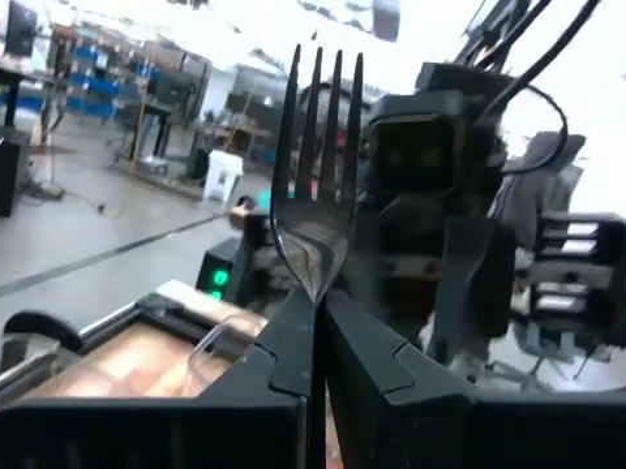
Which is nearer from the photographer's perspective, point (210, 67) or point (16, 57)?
point (16, 57)

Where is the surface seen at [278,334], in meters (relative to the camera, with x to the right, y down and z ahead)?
(-0.007, 0.019, 0.078)

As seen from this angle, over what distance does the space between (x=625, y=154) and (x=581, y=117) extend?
59.5cm

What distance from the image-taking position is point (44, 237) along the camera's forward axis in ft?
9.45

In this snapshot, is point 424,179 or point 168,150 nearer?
point 424,179

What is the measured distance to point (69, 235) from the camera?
3053 mm

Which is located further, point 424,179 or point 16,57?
point 16,57

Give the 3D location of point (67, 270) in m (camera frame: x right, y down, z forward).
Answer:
(-1.558, 0.227, 2.542)

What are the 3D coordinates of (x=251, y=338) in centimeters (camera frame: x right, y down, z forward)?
(-9.9, 16.5, 66.4)

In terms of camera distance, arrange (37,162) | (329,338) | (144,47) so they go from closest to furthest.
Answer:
(329,338), (37,162), (144,47)

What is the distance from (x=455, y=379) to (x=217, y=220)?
4916mm

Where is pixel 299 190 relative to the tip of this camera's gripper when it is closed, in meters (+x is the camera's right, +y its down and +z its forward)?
(-0.005, -0.032, 0.005)

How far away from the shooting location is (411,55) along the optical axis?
493.0cm

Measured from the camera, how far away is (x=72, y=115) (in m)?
5.30

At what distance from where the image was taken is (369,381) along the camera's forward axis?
0.06 meters

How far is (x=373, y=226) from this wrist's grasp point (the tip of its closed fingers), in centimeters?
12.8

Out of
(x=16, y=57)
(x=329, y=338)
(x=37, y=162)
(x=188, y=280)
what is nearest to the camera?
(x=329, y=338)

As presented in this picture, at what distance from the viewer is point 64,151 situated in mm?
5077

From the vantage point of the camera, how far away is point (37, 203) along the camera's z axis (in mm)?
3432

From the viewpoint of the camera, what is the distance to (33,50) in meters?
3.55

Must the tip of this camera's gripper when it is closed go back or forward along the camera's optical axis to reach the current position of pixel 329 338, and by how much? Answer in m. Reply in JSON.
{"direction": "back", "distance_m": 0.022}

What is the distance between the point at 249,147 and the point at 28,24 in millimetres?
2663

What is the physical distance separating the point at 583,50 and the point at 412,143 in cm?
501.8

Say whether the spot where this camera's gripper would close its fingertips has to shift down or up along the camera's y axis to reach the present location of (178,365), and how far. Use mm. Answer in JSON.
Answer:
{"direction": "down", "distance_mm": 161}

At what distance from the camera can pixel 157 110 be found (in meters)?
5.31

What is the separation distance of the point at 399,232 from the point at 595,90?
5.13 meters

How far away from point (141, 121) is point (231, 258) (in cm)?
396.2
